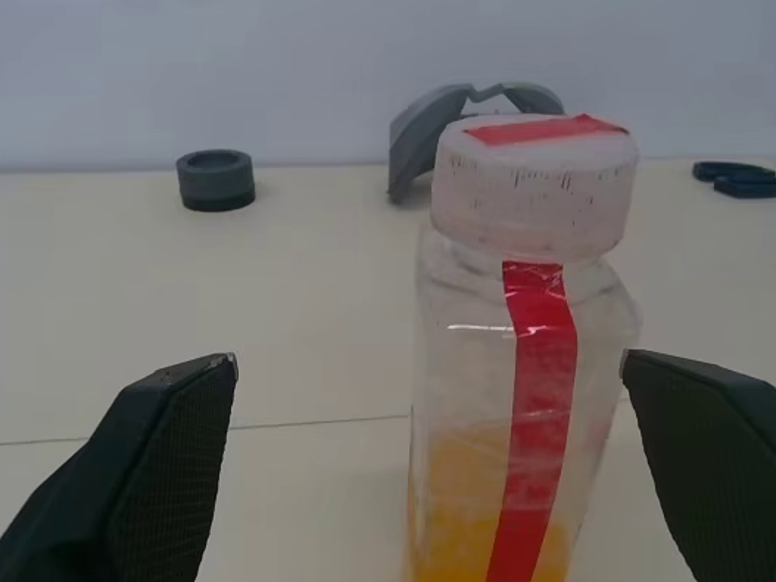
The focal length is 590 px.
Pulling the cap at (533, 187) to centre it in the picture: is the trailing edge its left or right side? Right.
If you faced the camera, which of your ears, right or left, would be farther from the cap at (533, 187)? Right.
